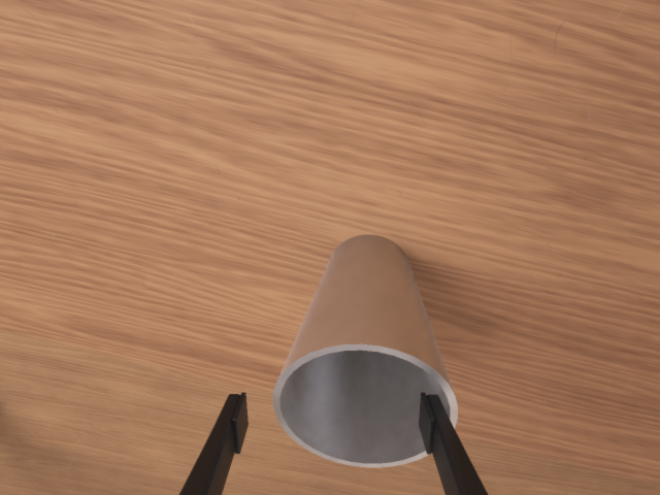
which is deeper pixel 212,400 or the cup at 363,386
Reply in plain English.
Given pixel 212,400 and the cup at 363,386, the farther one from the lens is pixel 212,400.

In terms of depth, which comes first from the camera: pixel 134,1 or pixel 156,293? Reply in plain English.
Comparing pixel 134,1 and pixel 156,293, the smaller distance from the camera belongs to pixel 134,1.

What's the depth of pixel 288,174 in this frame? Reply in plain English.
From where the picture was taken, pixel 288,174 is about 22.4 cm away.

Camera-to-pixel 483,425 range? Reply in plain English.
The image puts pixel 483,425 at a depth of 31.1 cm.

